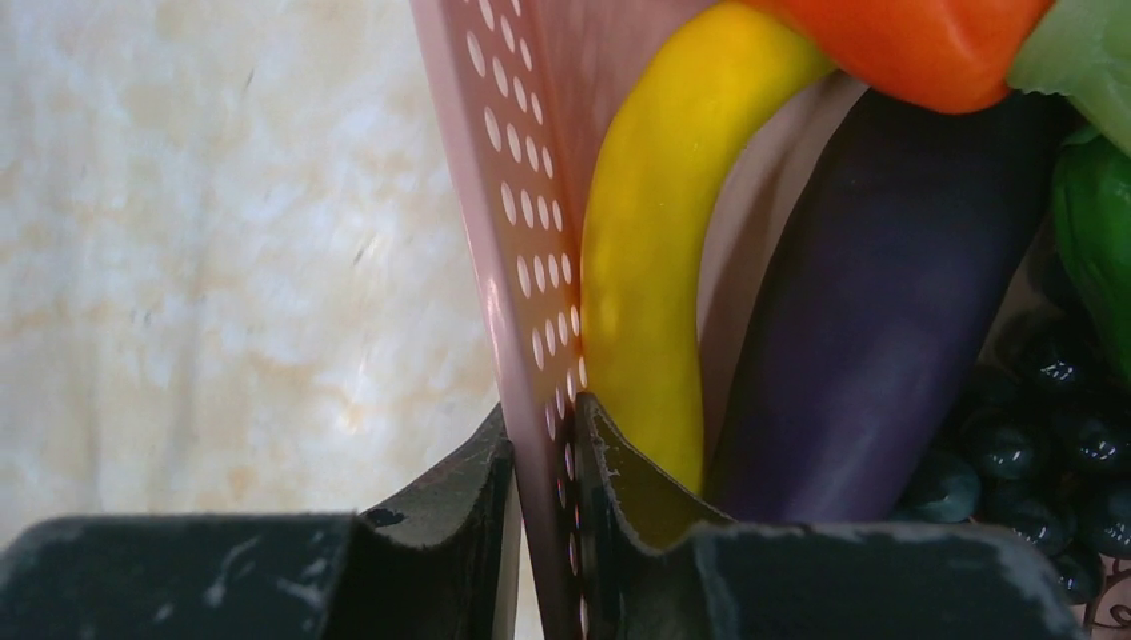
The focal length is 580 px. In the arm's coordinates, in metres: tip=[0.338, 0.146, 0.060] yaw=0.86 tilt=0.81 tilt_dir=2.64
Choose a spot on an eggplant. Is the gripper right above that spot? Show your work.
Eggplant: at (920, 206)
Spot straight below the gripper: (581, 375)
Gap right in the image ≈ 0.084 m
Gap up in the image ≈ 0.048 m
Image right, in the arm's axes = (cos(yaw), sin(yaw)) = (cos(0.86), sin(0.86)) = (0.652, 0.758)
Image up, in the arm's axes = (-sin(yaw), cos(yaw)) = (-0.758, 0.652)
Move = gap right · image right + gap up · image up = 0.084 · (0.652, 0.758) + 0.048 · (-0.758, 0.652) = (0.018, 0.095) m
Target = tip + move = (0.338, 0.146) + (0.018, 0.095) = (0.356, 0.241) m
Length of the move = √(0.018² + 0.095²) = 0.097 m
Lined up (within 0.02 m)? 0.097 ≥ 0.02, so no
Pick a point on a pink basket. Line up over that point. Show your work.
Pink basket: at (535, 63)
Spot straight below the gripper: (581, 375)
Gap right in the image ≈ -0.011 m
Gap up in the image ≈ 0.094 m
Image right, in the arm's axes = (cos(yaw), sin(yaw)) = (cos(0.86), sin(0.86)) = (0.652, 0.758)
Image up, in the arm's axes = (-sin(yaw), cos(yaw)) = (-0.758, 0.652)
Move = gap right · image right + gap up · image up = -0.011 · (0.652, 0.758) + 0.094 · (-0.758, 0.652) = (-0.078, 0.053) m
Target = tip + move = (0.338, 0.146) + (-0.078, 0.053) = (0.260, 0.199) m
Length of the move = √((-0.078)² + 0.053²) = 0.094 m
Lined up already (within 0.02 m)? 0.094 ≥ 0.02, so no
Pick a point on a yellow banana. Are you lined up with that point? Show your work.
Yellow banana: at (732, 63)
Spot straight below the gripper: (581, 375)
Gap right in the image ≈ 0.044 m
Gap up in the image ≈ 0.083 m
Image right, in the arm's axes = (cos(yaw), sin(yaw)) = (cos(0.86), sin(0.86)) = (0.652, 0.758)
Image up, in the arm's axes = (-sin(yaw), cos(yaw)) = (-0.758, 0.652)
Move = gap right · image right + gap up · image up = 0.044 · (0.652, 0.758) + 0.083 · (-0.758, 0.652) = (-0.034, 0.087) m
Target = tip + move = (0.338, 0.146) + (-0.034, 0.087) = (0.304, 0.233) m
Length of the move = √((-0.034)² + 0.087²) = 0.093 m
Lined up (within 0.02 m)? 0.093 ≥ 0.02, so no
